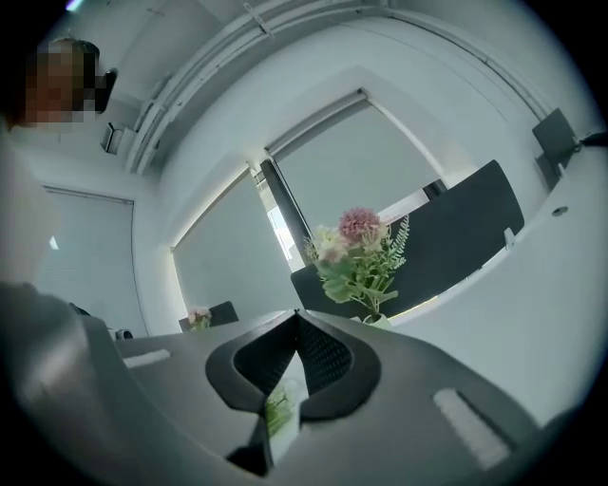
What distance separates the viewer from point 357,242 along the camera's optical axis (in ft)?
0.688

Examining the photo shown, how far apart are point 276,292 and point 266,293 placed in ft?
0.219

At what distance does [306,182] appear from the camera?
2.337ft

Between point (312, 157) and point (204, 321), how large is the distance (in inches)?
38.77

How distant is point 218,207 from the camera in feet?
2.935

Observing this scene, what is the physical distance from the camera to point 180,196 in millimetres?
884

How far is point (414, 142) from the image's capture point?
50.9cm

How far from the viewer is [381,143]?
22.57 inches

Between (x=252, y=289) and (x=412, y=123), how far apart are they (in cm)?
116.5

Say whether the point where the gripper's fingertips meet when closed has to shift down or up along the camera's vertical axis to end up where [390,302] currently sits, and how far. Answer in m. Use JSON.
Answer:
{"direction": "down", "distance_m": 0.114}

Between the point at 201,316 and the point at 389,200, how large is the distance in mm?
1010

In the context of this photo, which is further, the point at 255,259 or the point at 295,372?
the point at 255,259

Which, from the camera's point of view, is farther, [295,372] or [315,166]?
[315,166]

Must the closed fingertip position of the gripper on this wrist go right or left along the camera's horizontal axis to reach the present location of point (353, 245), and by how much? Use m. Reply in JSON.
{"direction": "right", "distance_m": 0.086}

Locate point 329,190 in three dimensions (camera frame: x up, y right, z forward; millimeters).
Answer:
(240, 132, 666)

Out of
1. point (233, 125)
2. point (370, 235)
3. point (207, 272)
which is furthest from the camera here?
point (207, 272)

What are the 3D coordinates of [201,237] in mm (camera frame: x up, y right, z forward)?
(17, -759, 961)

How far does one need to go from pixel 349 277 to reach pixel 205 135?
1339 mm

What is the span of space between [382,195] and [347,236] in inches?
19.68

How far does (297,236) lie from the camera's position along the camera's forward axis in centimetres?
76.8

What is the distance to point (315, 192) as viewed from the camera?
69.1cm

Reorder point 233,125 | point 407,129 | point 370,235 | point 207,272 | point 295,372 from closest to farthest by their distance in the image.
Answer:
point 370,235 → point 295,372 → point 407,129 → point 233,125 → point 207,272

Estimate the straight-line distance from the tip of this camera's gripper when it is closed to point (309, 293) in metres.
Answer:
0.332

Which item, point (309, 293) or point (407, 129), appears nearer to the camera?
point (309, 293)

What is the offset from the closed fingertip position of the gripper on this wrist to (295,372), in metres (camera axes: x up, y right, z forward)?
(-0.298, -0.009, 0.192)

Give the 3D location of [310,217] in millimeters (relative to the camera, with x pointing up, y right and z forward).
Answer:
(109, 40, 697)

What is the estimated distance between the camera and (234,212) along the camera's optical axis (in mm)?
831
